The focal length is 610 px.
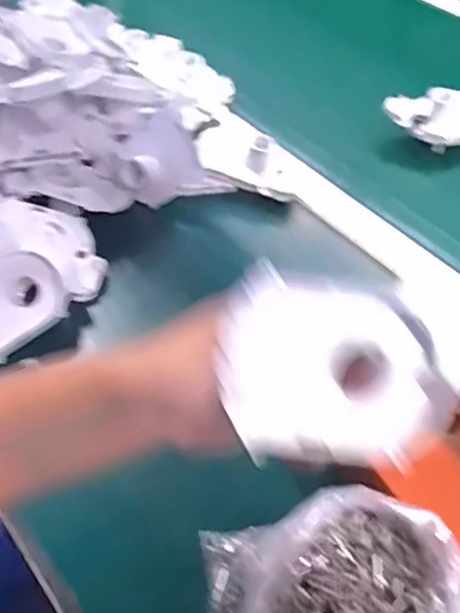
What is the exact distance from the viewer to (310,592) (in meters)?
0.31

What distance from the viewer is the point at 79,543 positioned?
36.0 centimetres

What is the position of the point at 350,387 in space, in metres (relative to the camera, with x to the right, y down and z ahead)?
(0.049, 0.032, 0.247)

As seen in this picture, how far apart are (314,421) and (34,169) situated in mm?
399

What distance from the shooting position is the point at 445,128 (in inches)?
23.91

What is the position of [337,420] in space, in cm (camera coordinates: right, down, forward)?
(4.2, 4.5, 24.3)

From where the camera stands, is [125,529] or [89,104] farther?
[89,104]

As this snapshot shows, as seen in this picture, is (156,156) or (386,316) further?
(156,156)

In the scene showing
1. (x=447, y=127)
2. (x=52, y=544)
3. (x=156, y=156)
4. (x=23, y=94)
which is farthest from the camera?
(x=447, y=127)

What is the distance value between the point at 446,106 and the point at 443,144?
0.04m

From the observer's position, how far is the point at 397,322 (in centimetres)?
24.9

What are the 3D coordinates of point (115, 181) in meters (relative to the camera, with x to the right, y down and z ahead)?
(-0.102, -0.112, 0.548)

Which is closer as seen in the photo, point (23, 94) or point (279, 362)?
point (279, 362)

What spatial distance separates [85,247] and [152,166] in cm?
9.6

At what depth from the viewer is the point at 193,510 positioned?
384mm

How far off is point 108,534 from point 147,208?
11.16 inches

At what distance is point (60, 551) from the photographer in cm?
35.4

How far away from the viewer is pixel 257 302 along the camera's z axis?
0.816 ft

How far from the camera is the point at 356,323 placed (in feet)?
0.82

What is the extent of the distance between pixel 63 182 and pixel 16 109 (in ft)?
0.24

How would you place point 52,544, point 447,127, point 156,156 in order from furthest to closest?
point 447,127 → point 156,156 → point 52,544

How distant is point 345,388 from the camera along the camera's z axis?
0.25m

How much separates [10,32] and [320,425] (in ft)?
1.58
